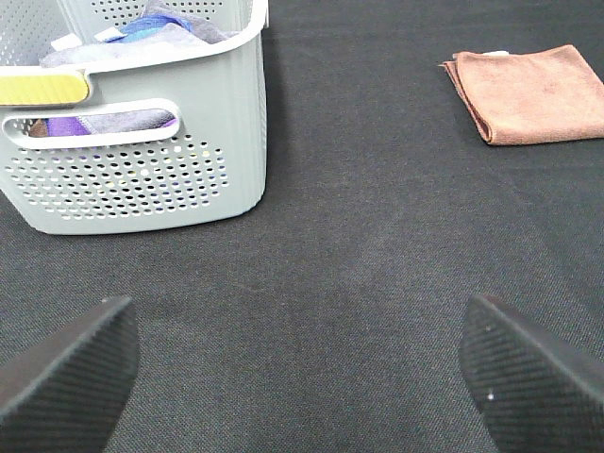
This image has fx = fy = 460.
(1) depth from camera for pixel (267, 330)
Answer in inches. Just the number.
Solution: 14.5
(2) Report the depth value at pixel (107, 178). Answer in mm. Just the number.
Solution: 366
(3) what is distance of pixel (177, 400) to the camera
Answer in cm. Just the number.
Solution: 33.6
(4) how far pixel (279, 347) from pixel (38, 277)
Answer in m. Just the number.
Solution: 0.220
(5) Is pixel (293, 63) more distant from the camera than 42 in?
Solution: No
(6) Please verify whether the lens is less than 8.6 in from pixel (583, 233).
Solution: No
